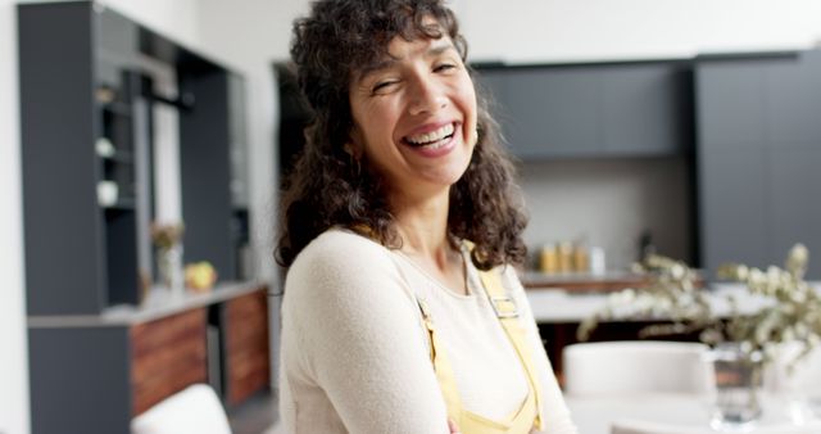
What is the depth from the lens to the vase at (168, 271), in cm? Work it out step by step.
Opposite edges: (174, 243), (175, 294)
Physical span across the line of sight ~ 30.1 cm
Span in pixels = sqrt((175 - 174)**2 + (294 - 243)**2) = 51 px
Focal length ~ 950 px
Depth = focal length * physical span / span in pixels = 950 * 30.1 / 51 = 560.7 cm
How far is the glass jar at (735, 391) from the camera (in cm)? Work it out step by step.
Opposite edges: (735, 342), (735, 430)
Physical span across the line of sight ~ 21.6 cm
Span in pixels = 430 - 342 = 88 px
Depth = focal length * physical span / span in pixels = 950 * 21.6 / 88 = 233.2 cm
